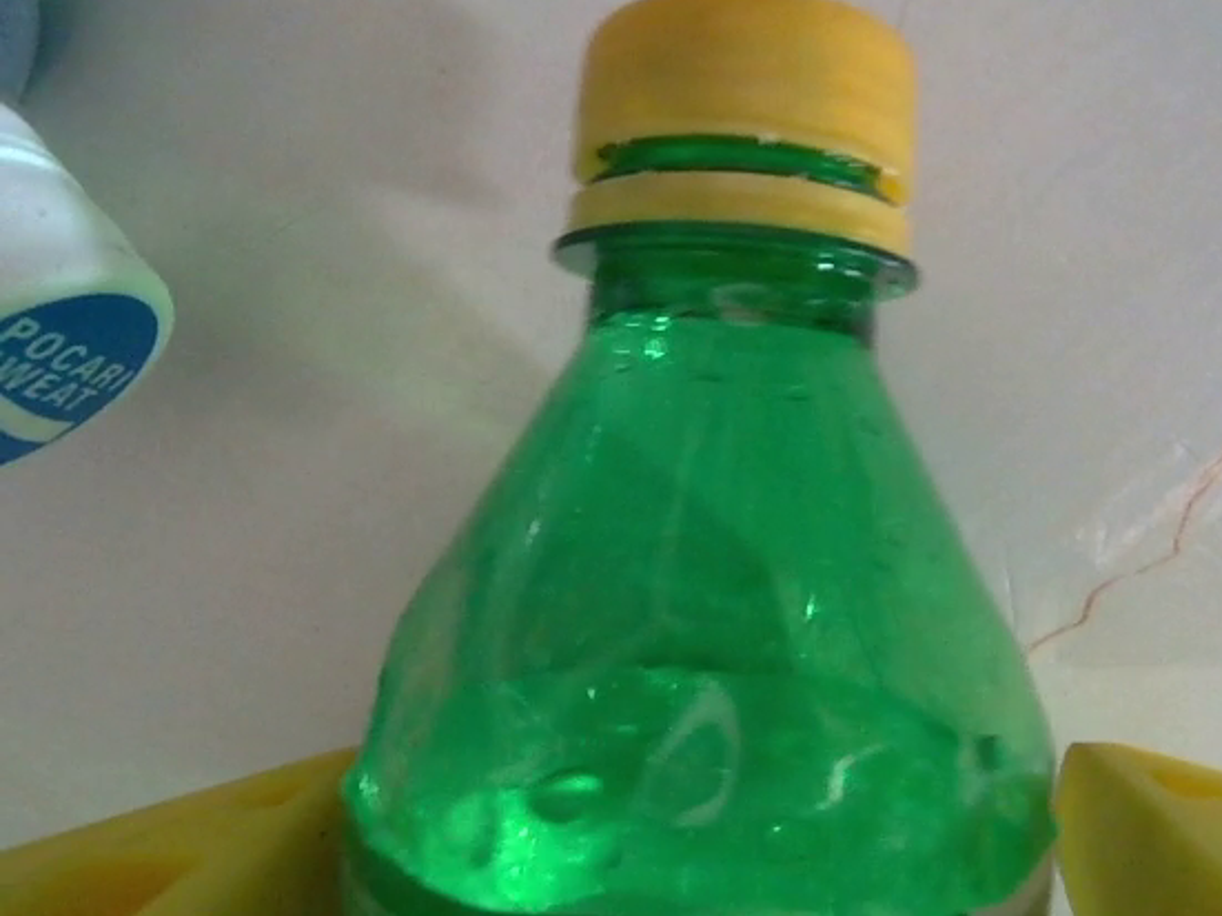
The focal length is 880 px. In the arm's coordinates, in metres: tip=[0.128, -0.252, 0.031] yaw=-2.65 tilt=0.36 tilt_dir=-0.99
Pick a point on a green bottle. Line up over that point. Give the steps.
Green bottle: at (699, 668)
Spot straight below the gripper: (729, 737)
Error right in the picture ~ 0.000 m
Error up in the picture ~ 0.023 m
Picture right, in the arm's axes = (cos(yaw), sin(yaw)) = (cos(-2.65), sin(-2.65)) = (-0.882, -0.472)
Picture up, in the arm's axes = (-sin(yaw), cos(yaw)) = (0.472, -0.882)
Move = error right * picture right + error up * picture up = 0.000 * (-0.882, -0.472) + 0.023 * (0.472, -0.882) = (0.011, -0.020) m
Target = tip + move = (0.128, -0.252) + (0.011, -0.020) = (0.139, -0.272) m
Length of the move = sqrt(0.011**2 + (-0.020)**2) = 0.023 m
Lined up before the move (within 0.02 m)? 0.023 >= 0.02, so no
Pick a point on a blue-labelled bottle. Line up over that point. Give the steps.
Blue-labelled bottle: at (67, 324)
Spot straight below the gripper: (729, 737)
Error right in the picture ~ -0.055 m
Error up in the picture ~ 0.049 m
Picture right, in the arm's axes = (cos(yaw), sin(yaw)) = (cos(-2.65), sin(-2.65)) = (-0.882, -0.472)
Picture up, in the arm's axes = (-sin(yaw), cos(yaw)) = (0.472, -0.882)
Move = error right * picture right + error up * picture up = -0.055 * (-0.882, -0.472) + 0.049 * (0.472, -0.882) = (0.072, -0.017) m
Target = tip + move = (0.128, -0.252) + (0.072, -0.017) = (0.200, -0.269) m
Length of the move = sqrt(0.072**2 + (-0.017)**2) = 0.074 m
Lined up before the move (within 0.02 m)? 0.074 >= 0.02, so no
